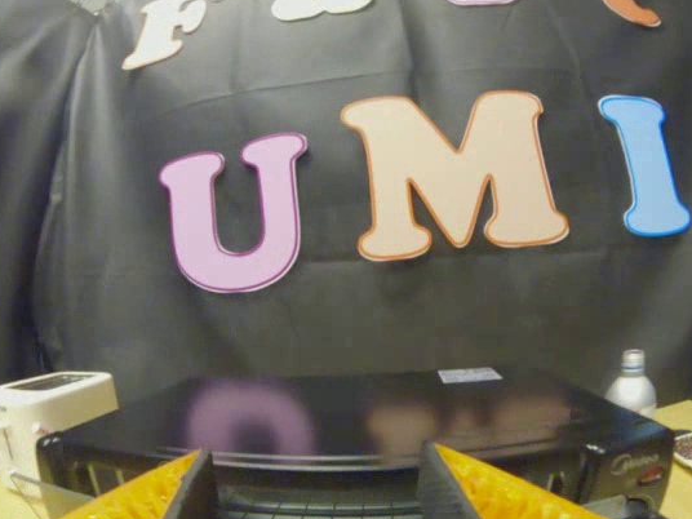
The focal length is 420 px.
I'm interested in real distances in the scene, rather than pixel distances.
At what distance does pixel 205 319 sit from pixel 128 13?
39.92 inches

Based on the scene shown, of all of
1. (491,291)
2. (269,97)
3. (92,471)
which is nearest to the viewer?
(92,471)

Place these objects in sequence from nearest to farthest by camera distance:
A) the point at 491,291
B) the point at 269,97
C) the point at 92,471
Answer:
1. the point at 92,471
2. the point at 491,291
3. the point at 269,97

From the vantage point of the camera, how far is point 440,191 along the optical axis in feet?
2.17

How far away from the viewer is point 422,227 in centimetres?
66.3

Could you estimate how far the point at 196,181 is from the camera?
0.75 metres

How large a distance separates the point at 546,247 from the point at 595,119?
0.30 meters

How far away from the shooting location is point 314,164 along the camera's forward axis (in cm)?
70.5

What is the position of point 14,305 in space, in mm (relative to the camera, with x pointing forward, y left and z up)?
(676, 685, -94)

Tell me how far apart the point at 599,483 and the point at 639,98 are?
827 mm

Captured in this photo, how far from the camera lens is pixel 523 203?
64.0 centimetres

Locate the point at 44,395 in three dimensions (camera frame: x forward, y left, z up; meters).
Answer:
(0.379, 0.354, -0.177)

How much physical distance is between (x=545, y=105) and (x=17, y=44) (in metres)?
1.18

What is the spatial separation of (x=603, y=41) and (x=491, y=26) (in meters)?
0.25

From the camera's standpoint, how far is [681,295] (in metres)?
0.59

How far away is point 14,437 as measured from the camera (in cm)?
33.4

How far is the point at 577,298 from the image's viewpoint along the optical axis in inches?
24.44

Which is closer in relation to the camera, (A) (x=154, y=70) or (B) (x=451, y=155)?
(B) (x=451, y=155)

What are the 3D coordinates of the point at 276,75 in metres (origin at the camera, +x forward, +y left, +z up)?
(0.751, 0.129, 0.417)

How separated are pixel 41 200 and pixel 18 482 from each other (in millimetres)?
711

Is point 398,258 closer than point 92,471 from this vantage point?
No

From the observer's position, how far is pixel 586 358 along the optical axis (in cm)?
61.1

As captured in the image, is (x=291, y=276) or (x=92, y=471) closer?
(x=92, y=471)
